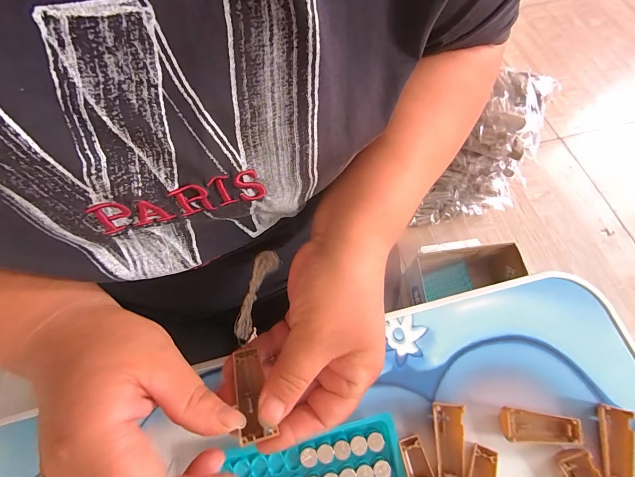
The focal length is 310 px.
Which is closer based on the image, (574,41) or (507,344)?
(507,344)

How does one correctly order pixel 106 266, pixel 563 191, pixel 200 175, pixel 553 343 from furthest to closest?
pixel 563 191
pixel 553 343
pixel 106 266
pixel 200 175

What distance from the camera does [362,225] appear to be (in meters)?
0.186

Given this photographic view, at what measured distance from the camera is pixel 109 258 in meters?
0.181

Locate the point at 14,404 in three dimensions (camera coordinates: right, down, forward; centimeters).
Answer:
(-36.5, 19.9, 37.9)

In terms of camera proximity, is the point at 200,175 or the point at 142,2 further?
the point at 200,175

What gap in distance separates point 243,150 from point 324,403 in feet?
0.485

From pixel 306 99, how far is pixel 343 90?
2.4 centimetres

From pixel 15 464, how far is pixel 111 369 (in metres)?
0.166

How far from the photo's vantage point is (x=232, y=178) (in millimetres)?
162

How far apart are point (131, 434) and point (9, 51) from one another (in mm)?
156

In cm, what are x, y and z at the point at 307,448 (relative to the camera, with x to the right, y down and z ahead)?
(-0.7, 14.3, 21.5)

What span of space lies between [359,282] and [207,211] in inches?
3.70

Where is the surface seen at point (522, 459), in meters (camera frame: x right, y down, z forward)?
(0.140, 0.151, 0.216)

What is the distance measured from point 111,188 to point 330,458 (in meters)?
0.210

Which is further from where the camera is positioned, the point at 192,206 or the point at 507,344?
the point at 507,344

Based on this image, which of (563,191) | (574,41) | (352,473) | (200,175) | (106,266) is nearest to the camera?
(200,175)

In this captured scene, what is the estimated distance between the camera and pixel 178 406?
0.157 meters

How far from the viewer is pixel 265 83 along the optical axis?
5.54 inches

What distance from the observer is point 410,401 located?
0.229m

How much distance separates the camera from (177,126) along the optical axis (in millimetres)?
141

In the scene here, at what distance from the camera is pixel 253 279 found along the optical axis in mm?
238

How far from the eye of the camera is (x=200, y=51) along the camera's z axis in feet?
0.433
